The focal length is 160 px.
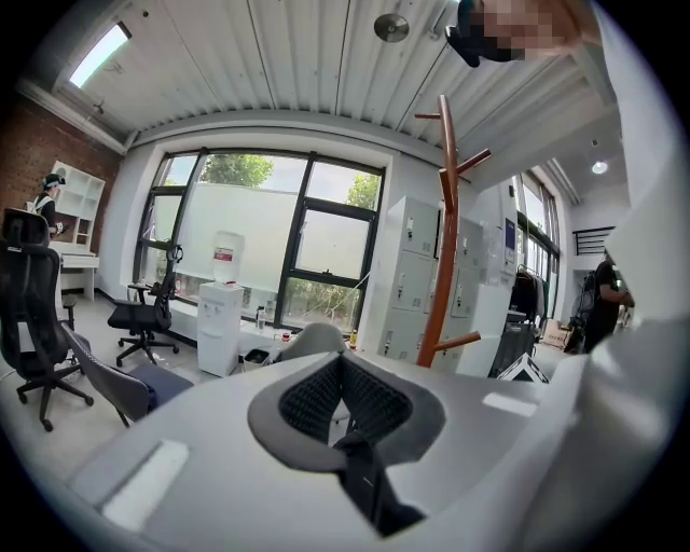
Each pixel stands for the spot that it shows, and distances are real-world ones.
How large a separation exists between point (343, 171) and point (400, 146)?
2.512ft

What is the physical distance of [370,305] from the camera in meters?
1.564

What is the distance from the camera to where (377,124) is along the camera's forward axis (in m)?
1.479

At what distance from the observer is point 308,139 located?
5.080 feet

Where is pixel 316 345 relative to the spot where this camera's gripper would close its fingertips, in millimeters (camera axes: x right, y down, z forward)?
(-173, 433, 926)

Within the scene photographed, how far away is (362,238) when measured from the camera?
1.897m

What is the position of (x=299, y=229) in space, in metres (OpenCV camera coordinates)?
(-0.475, -0.506, 1.785)

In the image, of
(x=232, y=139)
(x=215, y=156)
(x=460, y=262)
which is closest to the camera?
(x=460, y=262)

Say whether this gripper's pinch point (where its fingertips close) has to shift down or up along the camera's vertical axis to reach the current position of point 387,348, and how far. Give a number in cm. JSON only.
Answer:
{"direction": "down", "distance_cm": 53.4}

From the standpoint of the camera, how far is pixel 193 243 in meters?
1.683

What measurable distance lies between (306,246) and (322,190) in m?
0.730

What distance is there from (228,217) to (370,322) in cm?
206.2

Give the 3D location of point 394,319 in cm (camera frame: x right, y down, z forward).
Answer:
(40.1, 35.1, 117.5)

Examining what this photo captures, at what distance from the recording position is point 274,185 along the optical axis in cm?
179.5

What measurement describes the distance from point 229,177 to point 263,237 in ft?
3.376

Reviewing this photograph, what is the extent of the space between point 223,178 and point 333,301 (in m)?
2.185

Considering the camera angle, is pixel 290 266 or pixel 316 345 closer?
pixel 316 345

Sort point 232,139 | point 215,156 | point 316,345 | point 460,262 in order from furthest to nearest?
1. point 215,156
2. point 232,139
3. point 460,262
4. point 316,345

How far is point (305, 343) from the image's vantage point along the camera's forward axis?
1013 mm

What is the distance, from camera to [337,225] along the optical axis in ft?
6.099

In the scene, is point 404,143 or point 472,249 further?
point 404,143

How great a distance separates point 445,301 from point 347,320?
1.718m

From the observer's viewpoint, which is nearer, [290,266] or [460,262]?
[460,262]

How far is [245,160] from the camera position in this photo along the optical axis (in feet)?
5.708

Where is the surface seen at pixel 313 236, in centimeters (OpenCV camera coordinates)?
(-32.0, -42.4, 182.9)

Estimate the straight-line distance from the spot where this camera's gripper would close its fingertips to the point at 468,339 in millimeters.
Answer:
276

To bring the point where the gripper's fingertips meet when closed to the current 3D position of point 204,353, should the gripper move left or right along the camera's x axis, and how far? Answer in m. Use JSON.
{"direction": "left", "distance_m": 1.219}
